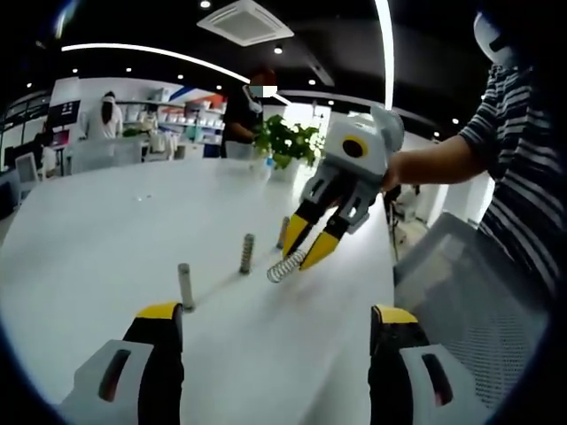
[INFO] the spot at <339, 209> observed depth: 204 mm
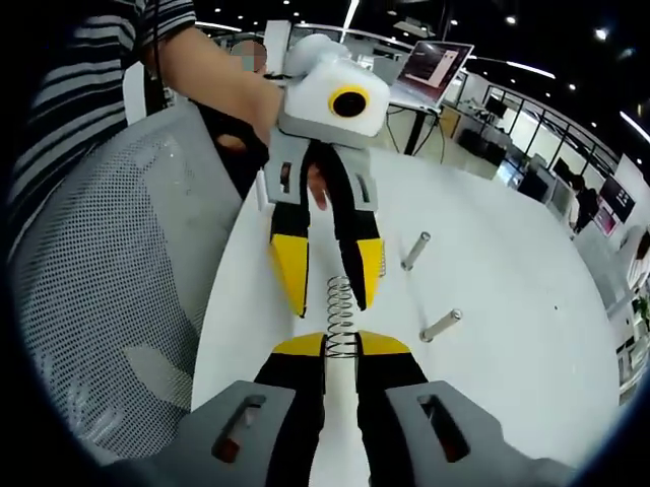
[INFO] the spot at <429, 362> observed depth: 177 mm
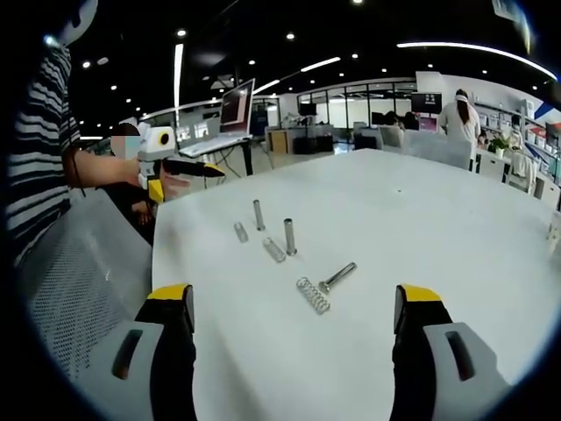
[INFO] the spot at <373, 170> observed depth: 640 mm
